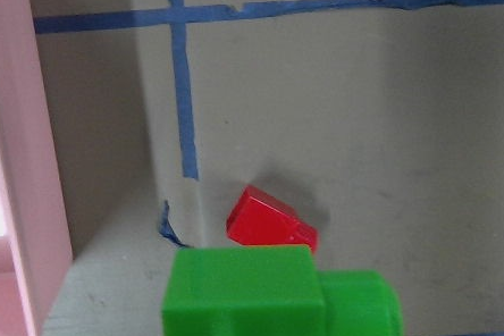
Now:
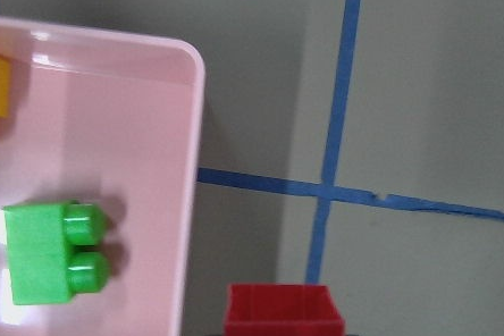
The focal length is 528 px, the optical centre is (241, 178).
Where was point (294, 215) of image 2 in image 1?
[150, 48]
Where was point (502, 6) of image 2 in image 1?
out of view
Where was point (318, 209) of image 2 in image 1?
[174, 36]
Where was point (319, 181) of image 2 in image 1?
[167, 4]
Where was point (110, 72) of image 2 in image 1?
out of view
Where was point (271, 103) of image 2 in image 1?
out of view
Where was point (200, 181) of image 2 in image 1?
[40, 32]
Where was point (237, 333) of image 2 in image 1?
moved
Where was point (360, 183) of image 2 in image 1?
out of view
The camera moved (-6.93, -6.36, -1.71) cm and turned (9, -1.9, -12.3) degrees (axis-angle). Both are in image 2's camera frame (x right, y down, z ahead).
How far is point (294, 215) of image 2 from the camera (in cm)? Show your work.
In image 1: (150, 48)
Lens distortion: small
With the camera's turn undone = (150, 48) rotated by (-9, 1.9, 12.3) degrees = (190, 119)
Shift in x = 190 − 294 = -104 px
Pixels from centre = 190 − 241 = -51 px
Depth = (focal length × move right − pixels from centre × move ahead) / shift = (528 × (-6.93) − (-51) × (-1.71)) / (-104) = (-3659.04 − 87.21) / (-104) = -3746.25 / (-104) = 36.0 cm
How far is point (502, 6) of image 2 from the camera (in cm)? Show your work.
In image 1: out of view, so can't triangulate
Depth ≈ 34.9 cm
